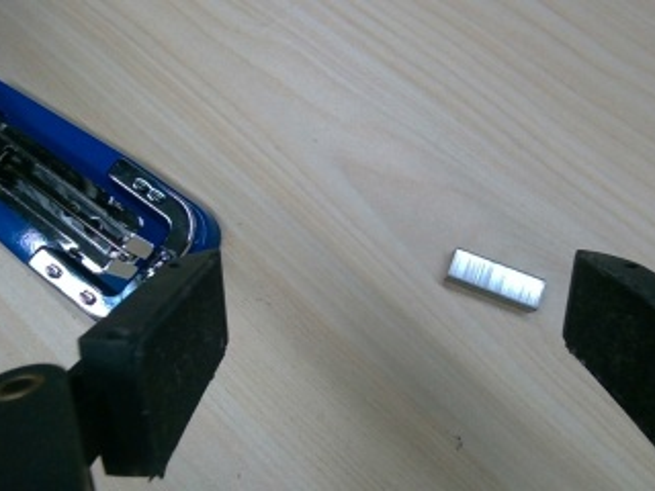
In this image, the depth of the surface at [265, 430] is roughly 16.4 centimetres.
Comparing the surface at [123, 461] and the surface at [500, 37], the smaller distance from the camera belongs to the surface at [123, 461].
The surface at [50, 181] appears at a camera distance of 17.6 centimetres.
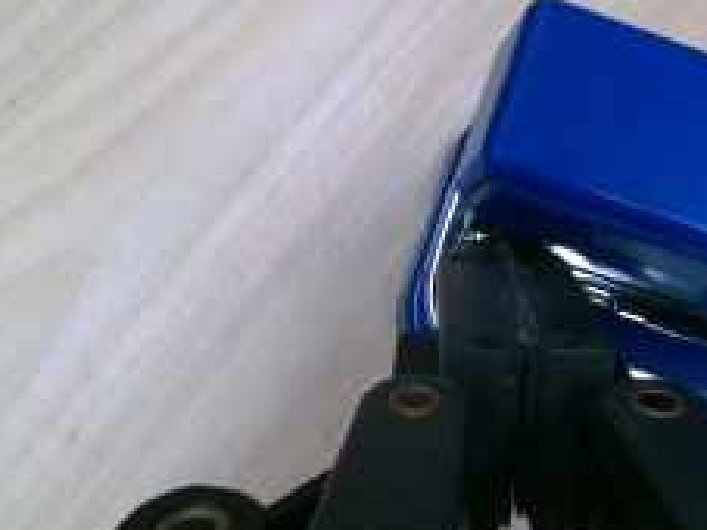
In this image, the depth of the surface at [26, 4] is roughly 15.5 centimetres.
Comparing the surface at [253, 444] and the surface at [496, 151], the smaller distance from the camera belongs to the surface at [496, 151].
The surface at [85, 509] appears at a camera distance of 12.7 centimetres.
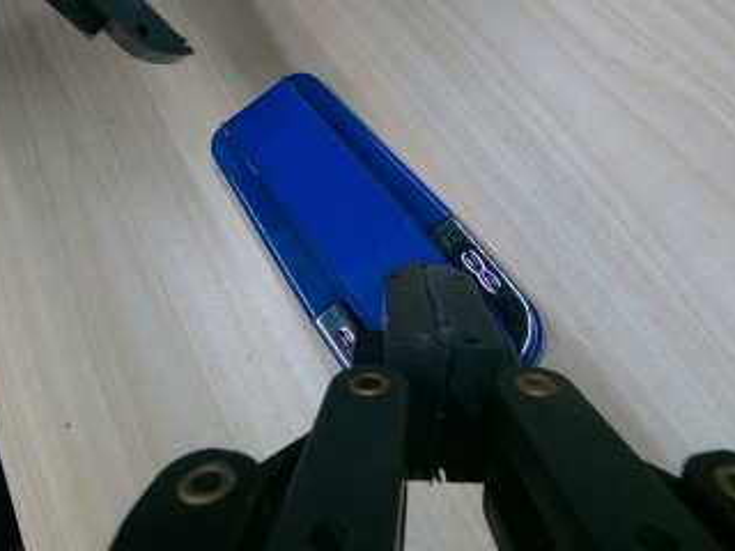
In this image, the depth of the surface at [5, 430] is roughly 18.2 centimetres.
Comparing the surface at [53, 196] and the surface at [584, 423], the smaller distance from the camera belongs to the surface at [584, 423].
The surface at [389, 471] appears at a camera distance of 5.5 centimetres.
